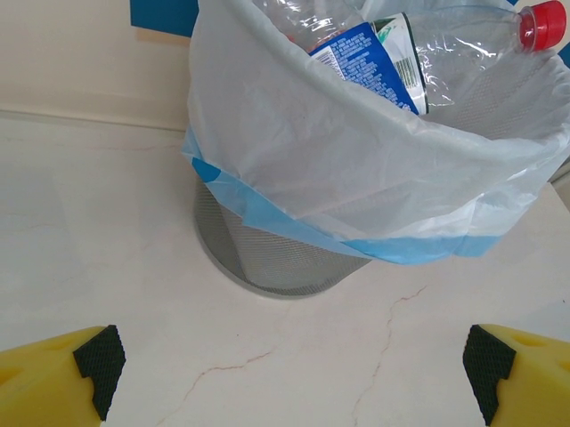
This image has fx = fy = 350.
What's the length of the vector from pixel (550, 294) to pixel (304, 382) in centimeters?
Around 43.0 cm.
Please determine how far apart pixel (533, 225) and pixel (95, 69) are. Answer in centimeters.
roughly 71.2 cm
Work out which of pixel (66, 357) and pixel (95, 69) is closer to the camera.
The nearer one is pixel (66, 357).
